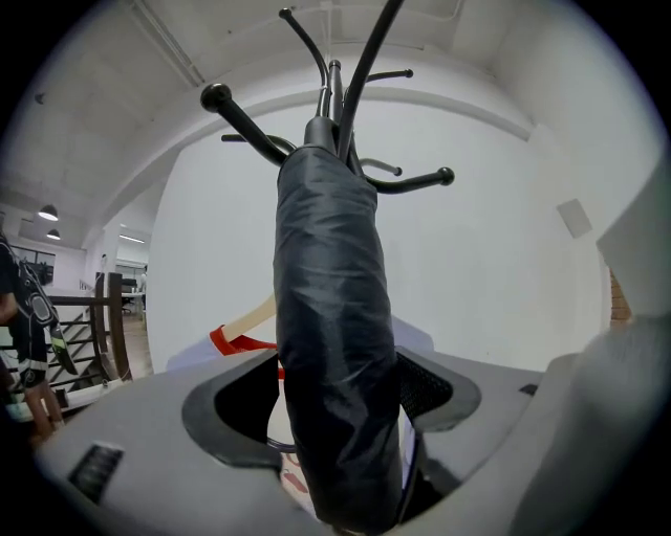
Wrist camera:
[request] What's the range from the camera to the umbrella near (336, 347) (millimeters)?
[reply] 74 millimeters
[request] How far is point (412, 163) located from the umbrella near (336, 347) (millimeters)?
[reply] 670 millimeters
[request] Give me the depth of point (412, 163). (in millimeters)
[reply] 499 millimeters
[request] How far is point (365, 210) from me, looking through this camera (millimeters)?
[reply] 97 millimeters
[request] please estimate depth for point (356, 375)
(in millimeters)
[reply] 73 millimeters
